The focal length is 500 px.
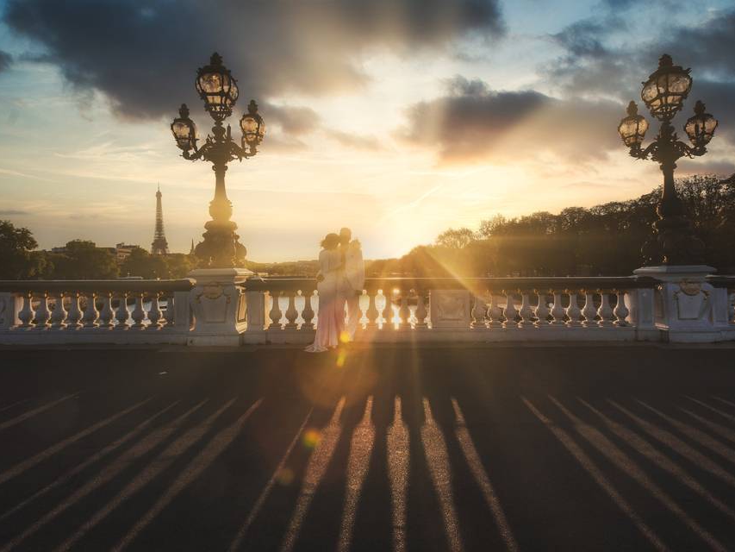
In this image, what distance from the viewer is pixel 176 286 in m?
10.5

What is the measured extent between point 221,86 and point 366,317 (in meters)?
5.74

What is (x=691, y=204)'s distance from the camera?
68.8 meters

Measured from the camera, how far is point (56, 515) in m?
3.22

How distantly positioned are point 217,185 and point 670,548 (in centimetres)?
999

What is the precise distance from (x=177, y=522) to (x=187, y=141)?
9119 mm

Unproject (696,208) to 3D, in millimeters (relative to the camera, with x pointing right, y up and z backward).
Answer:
(44544, 9150, -69471)

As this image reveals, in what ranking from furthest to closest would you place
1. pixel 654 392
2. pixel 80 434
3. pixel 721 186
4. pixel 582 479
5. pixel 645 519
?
pixel 721 186
pixel 654 392
pixel 80 434
pixel 582 479
pixel 645 519

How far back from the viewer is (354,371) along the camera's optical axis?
7684 mm

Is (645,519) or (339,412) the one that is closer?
(645,519)

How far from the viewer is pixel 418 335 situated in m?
10.5

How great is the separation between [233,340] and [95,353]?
257 centimetres

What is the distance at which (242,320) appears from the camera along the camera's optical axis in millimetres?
10771

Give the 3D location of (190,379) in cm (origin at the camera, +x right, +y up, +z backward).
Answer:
(-254, -148, -717)

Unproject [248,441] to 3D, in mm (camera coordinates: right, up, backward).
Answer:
(-1085, -1503, -4563)

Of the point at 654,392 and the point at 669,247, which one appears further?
the point at 669,247

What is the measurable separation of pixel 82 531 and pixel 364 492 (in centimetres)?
180

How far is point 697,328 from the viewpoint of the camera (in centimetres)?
1061

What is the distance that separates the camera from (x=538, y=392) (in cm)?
632

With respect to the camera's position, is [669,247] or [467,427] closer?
[467,427]

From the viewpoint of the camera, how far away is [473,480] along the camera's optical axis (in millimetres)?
3745

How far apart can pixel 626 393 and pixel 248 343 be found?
7028mm

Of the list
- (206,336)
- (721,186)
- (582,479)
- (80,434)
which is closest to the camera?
(582,479)
